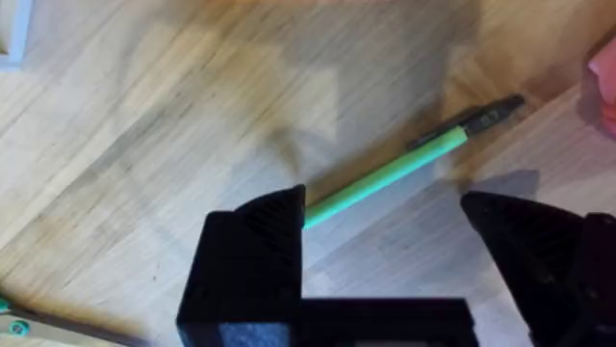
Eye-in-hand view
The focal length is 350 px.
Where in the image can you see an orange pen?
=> No orange pen in view, so I can't say.
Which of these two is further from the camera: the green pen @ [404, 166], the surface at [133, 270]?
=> The surface at [133, 270]
